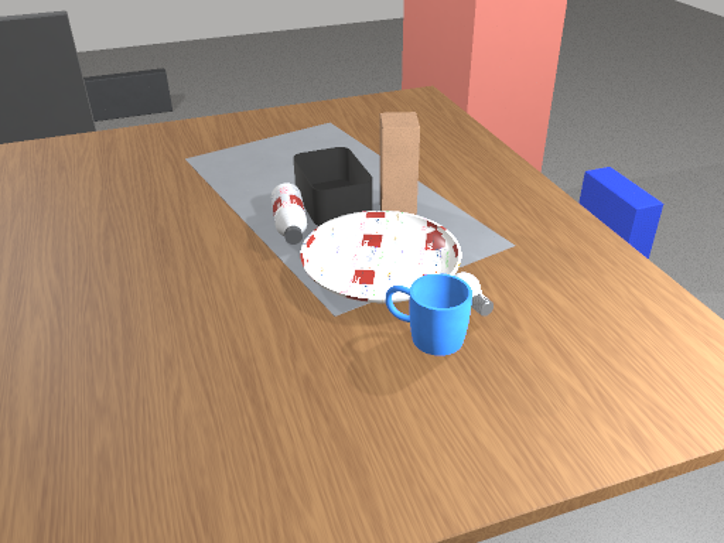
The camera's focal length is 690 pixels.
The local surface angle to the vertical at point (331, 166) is 0 degrees.
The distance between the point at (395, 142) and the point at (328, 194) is 14.9 cm.
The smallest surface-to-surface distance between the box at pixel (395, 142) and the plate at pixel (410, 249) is 1.6 cm.
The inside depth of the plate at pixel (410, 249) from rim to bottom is 2.5 cm.
